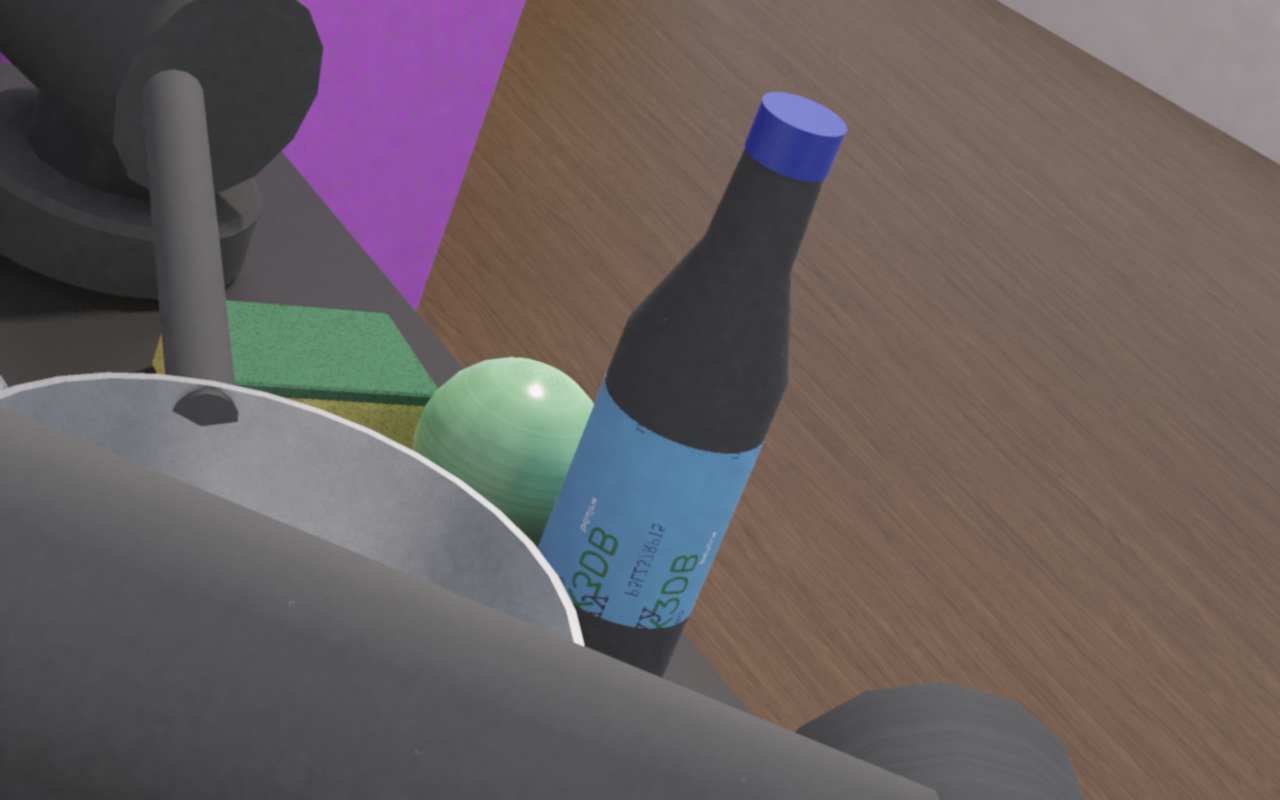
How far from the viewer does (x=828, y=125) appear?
3.086 ft

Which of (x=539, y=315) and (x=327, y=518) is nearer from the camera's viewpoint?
(x=327, y=518)

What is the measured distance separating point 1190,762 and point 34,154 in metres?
1.629

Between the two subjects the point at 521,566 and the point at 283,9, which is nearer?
the point at 521,566

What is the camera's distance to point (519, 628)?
1.746 ft

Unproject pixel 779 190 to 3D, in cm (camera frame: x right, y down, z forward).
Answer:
(4.6, -6.9, 93.9)

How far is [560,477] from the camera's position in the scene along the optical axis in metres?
1.053

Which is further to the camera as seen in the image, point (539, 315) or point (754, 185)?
point (539, 315)

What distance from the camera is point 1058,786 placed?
615 millimetres

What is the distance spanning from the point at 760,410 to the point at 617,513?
0.062 meters

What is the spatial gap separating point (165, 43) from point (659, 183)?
2.194 m

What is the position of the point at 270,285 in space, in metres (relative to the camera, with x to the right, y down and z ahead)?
(-0.159, -0.049, 1.219)

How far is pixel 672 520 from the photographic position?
981 mm

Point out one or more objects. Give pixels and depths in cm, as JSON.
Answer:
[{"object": "ball", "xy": [507, 435], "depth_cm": 104.7}]

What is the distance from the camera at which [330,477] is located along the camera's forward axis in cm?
90.8

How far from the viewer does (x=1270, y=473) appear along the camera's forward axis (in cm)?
317.3

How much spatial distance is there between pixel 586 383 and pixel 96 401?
1914 mm

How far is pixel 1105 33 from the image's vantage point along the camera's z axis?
4.281m
